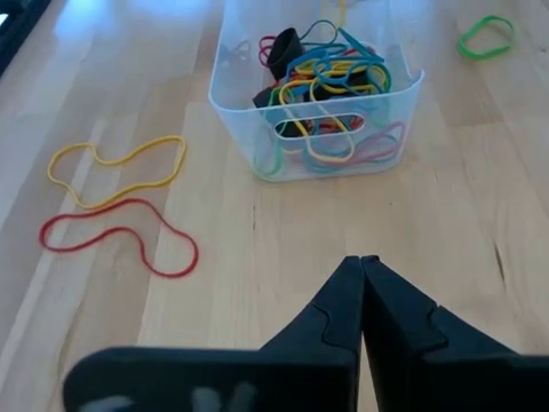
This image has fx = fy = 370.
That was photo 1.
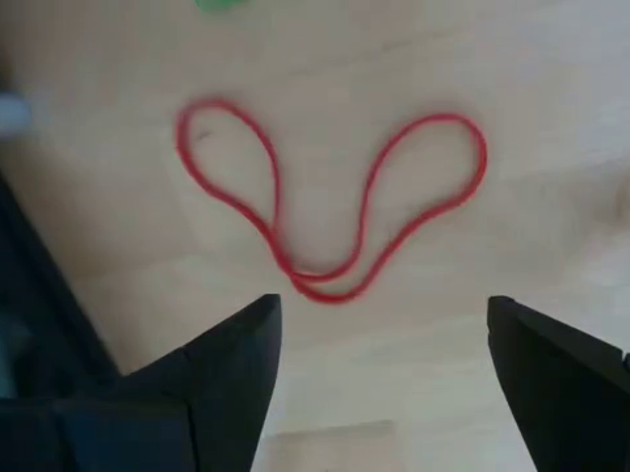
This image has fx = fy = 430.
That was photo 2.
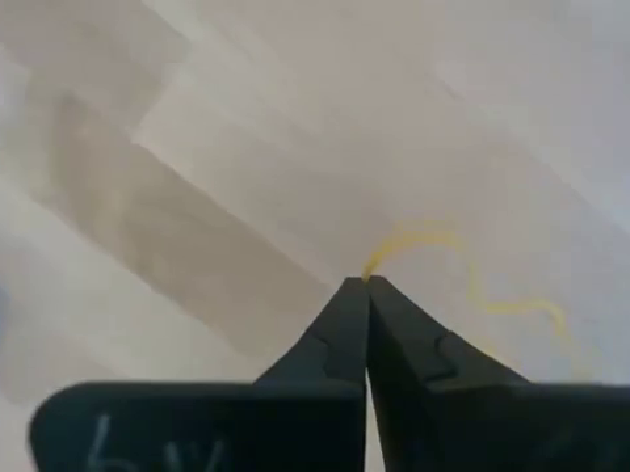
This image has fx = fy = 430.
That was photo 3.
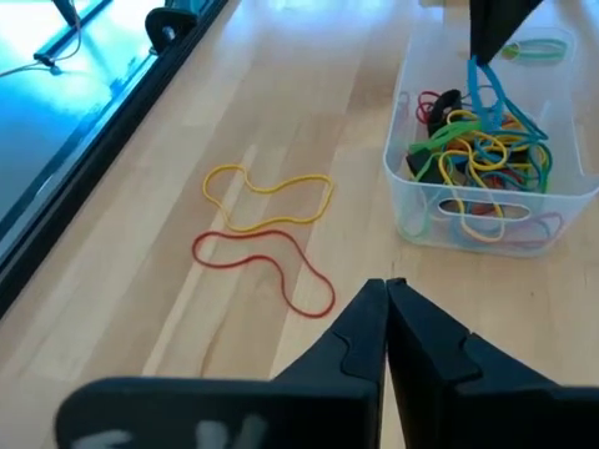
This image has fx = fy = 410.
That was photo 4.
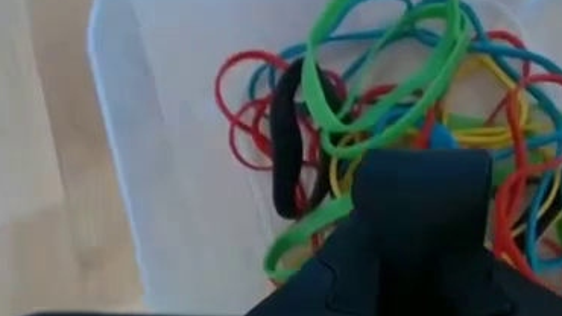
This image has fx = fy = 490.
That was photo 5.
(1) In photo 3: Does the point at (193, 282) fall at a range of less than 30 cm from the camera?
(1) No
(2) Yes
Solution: 2
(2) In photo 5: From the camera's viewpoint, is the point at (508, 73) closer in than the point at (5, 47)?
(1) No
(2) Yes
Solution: 2
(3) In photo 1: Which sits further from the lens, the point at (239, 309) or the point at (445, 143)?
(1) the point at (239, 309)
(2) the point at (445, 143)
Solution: 2
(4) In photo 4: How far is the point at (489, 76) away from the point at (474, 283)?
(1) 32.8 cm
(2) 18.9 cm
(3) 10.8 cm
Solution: 2
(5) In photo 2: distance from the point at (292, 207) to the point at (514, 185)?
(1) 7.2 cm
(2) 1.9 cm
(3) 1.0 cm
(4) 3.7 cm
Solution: 1
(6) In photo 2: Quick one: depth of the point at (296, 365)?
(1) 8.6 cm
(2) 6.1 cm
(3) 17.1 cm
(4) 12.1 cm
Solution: 3
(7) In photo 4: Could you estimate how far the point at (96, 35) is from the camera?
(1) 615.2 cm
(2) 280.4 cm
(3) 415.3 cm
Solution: 2
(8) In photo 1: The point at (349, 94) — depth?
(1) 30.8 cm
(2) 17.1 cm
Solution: 1
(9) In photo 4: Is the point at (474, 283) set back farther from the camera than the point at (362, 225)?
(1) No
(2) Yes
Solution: 1
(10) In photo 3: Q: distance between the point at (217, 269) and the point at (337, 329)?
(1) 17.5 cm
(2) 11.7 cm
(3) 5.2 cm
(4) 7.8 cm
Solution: 2
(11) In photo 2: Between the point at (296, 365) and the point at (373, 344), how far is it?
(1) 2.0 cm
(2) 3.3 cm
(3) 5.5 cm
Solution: 2
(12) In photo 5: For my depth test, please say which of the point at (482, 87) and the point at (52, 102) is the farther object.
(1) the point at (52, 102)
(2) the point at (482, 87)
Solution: 1
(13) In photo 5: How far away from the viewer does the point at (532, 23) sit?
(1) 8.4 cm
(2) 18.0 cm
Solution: 2
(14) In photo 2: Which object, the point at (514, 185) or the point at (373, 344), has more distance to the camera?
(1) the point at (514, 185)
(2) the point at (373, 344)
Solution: 2
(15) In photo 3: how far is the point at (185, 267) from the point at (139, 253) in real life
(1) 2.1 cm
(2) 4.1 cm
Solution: 1
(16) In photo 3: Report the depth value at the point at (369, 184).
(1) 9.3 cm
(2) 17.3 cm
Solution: 2
